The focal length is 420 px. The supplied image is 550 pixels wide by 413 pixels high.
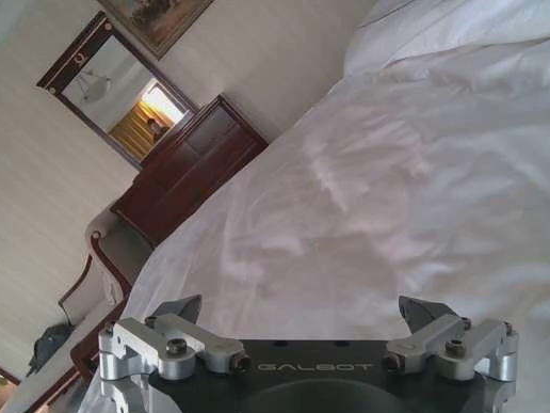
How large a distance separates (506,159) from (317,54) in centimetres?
309.5

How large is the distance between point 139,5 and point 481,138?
322.6 cm

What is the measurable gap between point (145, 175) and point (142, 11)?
1.23 metres

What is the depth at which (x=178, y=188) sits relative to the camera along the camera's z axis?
305.9 cm

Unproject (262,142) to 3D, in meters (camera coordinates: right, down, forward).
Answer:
(-0.085, -0.458, 3.004)

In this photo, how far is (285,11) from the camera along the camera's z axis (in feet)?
10.44

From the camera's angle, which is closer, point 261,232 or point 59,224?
point 261,232

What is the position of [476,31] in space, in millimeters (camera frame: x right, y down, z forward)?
(323, -280, 659)

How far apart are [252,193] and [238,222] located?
127mm

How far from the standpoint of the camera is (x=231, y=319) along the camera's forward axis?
624 millimetres

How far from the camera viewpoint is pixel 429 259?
40.3 cm

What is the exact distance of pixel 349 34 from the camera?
324.5cm

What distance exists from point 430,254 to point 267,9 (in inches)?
124.88

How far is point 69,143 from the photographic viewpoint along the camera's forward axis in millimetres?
3352

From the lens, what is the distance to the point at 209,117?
293.2 cm

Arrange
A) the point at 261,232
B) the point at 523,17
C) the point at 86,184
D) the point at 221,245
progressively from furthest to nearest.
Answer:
the point at 86,184, the point at 221,245, the point at 261,232, the point at 523,17

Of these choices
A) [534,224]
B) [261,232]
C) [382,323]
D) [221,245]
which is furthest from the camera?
[221,245]

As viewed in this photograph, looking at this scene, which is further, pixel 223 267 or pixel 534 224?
pixel 223 267

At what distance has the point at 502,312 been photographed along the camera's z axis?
0.995 ft

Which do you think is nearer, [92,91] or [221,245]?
[221,245]

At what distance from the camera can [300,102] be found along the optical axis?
11.106 ft

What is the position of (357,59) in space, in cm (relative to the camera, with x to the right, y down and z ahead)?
(26.0, -46.1, 130.5)

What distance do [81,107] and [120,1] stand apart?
84.2cm
